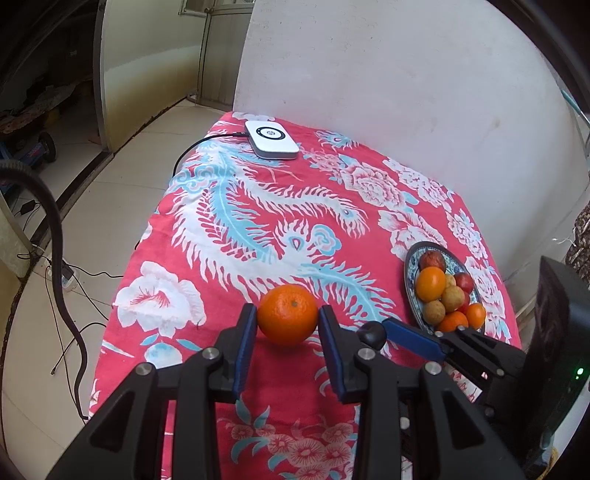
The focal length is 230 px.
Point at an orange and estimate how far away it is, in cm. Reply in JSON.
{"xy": [287, 310], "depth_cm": 11.2}
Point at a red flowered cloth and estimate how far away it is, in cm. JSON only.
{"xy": [330, 220], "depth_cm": 23.3}
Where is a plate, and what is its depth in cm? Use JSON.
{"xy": [412, 257], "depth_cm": 22.2}
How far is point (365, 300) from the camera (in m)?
0.186
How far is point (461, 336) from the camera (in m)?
0.125
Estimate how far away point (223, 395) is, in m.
0.065
